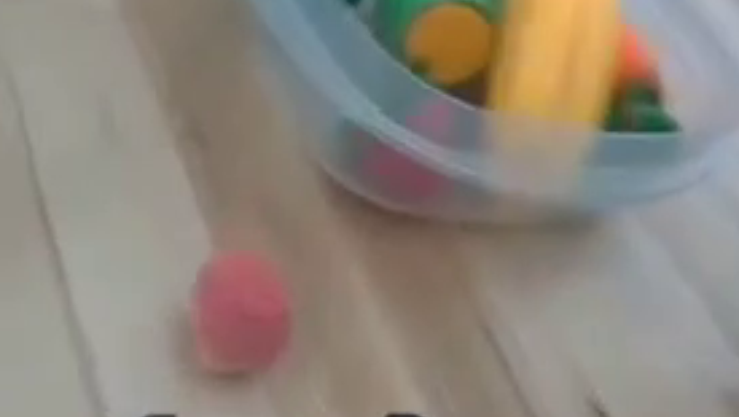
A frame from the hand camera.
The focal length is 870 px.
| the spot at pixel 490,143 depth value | 24.6 centimeters |
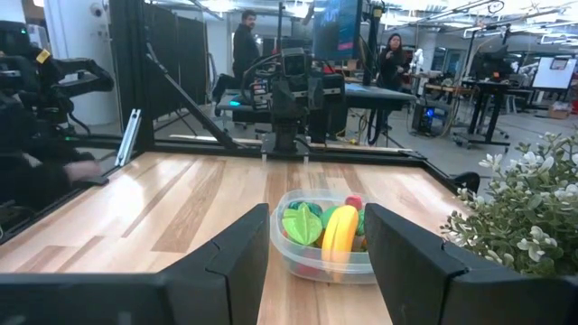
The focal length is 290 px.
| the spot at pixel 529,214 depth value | 18.7 centimeters |
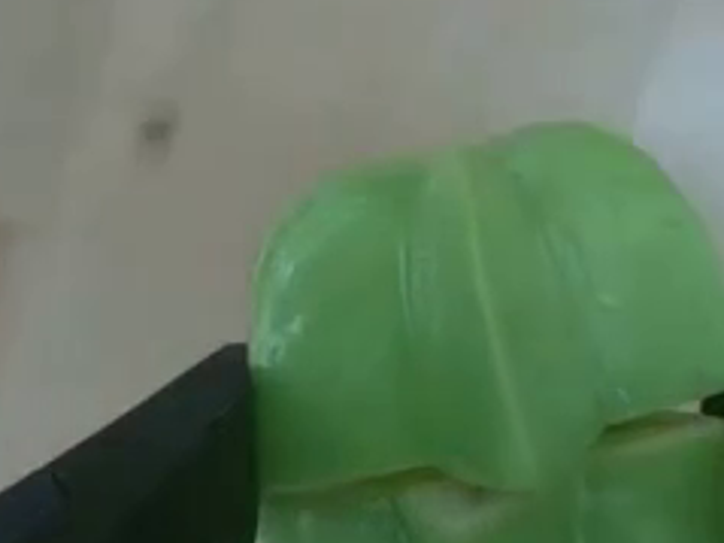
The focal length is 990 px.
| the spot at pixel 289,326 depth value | 9.5 centimeters |
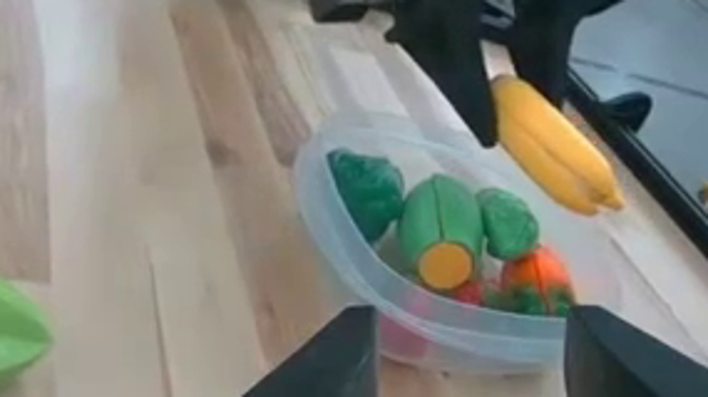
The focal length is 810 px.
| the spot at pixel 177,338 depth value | 34.9 centimeters |
